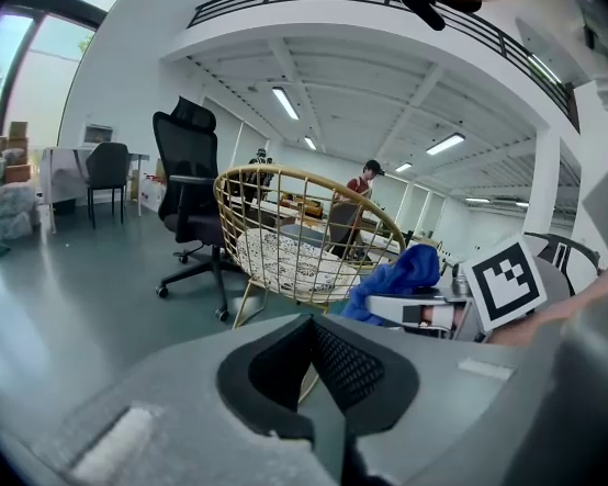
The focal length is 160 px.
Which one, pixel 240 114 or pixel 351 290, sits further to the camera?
pixel 240 114

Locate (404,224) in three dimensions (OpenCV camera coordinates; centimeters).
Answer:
(308.7, -55.7, 462.1)

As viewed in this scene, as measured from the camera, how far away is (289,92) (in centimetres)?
249.6

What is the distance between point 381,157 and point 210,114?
4790 millimetres

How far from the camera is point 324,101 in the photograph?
259.5 centimetres

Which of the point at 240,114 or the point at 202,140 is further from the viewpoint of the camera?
the point at 240,114

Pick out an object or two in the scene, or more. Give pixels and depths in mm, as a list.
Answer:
- black high-backed office chair (190, 167): 809 mm

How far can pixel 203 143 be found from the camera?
0.897 metres

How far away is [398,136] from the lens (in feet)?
9.953

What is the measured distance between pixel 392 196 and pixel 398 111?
2.851 meters

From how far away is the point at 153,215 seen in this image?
1716 millimetres

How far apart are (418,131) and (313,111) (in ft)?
7.364

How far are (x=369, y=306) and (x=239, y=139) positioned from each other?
16.808 ft

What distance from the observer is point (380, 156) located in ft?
13.670

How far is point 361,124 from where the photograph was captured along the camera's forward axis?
308.3cm

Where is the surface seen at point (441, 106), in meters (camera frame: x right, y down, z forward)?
(2.006, -1.966, 1.539)

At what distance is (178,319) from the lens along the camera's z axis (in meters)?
0.683

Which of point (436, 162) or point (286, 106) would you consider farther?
point (436, 162)
